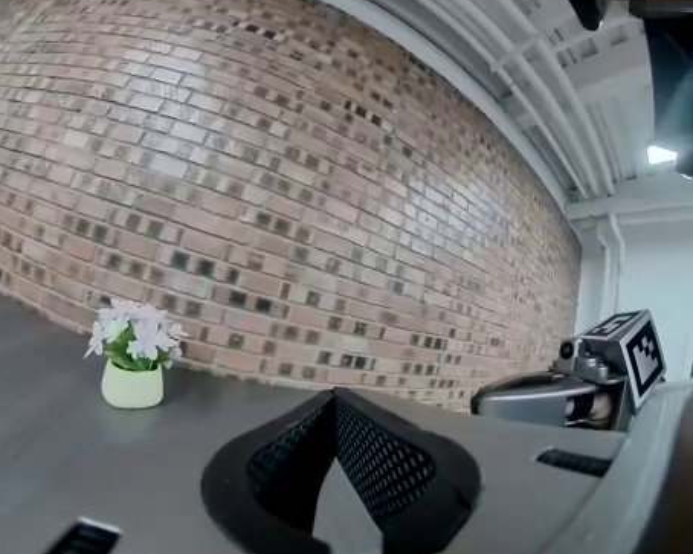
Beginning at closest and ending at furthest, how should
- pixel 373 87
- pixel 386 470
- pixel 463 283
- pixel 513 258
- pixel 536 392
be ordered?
pixel 386 470, pixel 536 392, pixel 373 87, pixel 463 283, pixel 513 258

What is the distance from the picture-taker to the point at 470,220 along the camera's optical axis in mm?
1048

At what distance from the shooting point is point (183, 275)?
55.9 cm

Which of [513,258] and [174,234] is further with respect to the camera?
[513,258]

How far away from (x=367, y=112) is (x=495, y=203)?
2.878 feet

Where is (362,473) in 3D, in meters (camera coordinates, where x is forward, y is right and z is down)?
(0.074, 0.007, 0.076)

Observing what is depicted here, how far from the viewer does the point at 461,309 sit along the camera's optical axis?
40.45 inches

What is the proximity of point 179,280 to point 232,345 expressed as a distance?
0.243 meters

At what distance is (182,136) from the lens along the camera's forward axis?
0.529m

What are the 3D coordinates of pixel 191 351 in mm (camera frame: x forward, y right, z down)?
(570, -442, 219)

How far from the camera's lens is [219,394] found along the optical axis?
0.504m

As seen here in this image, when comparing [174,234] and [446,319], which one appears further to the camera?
[446,319]

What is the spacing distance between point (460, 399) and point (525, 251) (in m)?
1.042

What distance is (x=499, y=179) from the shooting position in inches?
46.56

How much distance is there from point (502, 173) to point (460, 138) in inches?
16.66

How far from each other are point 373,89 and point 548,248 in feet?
5.857

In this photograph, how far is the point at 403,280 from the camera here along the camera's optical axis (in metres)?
0.870

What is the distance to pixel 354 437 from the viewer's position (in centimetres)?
8.1

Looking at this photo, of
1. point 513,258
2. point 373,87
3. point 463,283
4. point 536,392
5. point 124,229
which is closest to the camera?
point 536,392

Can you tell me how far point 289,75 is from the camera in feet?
2.141

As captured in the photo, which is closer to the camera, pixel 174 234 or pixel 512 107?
pixel 174 234

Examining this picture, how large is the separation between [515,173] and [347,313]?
148.8cm

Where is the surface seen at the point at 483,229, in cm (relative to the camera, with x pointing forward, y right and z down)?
(109.3, 71.3, -24.3)
